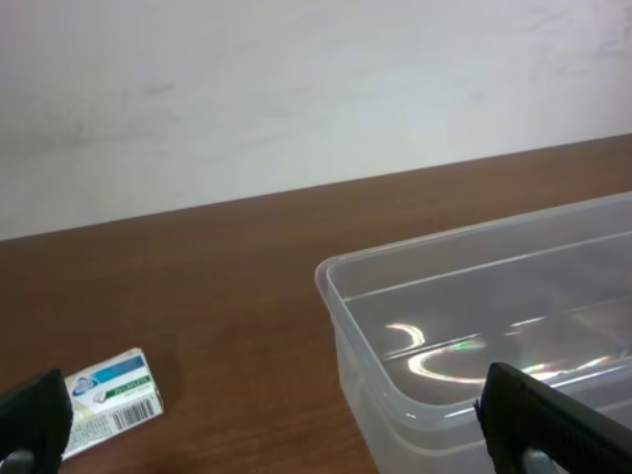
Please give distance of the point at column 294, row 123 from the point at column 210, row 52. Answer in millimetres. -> Just about 142 millimetres.
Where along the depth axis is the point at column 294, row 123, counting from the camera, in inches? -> It's about 23 inches away.
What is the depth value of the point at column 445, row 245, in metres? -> It's about 0.30 metres away.
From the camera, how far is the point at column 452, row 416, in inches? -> Around 8 inches.
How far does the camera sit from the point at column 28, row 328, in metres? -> Roughly 0.39 metres from the viewpoint.
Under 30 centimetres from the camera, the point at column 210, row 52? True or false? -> False
